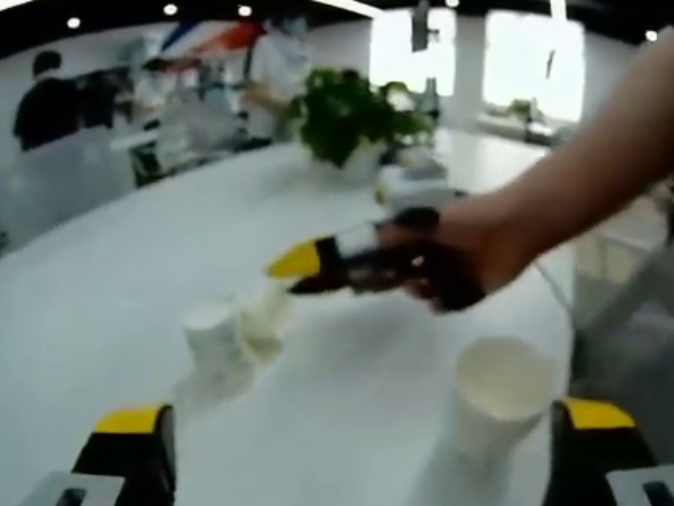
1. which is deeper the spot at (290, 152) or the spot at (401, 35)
the spot at (401, 35)
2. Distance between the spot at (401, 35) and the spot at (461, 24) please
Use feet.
3.3 ft
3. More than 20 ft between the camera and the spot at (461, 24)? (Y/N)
N
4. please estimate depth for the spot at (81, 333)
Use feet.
1.2 ft
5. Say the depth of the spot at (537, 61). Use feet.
11.7 ft
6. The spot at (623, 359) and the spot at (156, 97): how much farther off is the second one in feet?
11.9 ft
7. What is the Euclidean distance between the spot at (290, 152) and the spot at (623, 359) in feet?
4.1 ft
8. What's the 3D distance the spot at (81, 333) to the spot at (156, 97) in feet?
15.7 ft
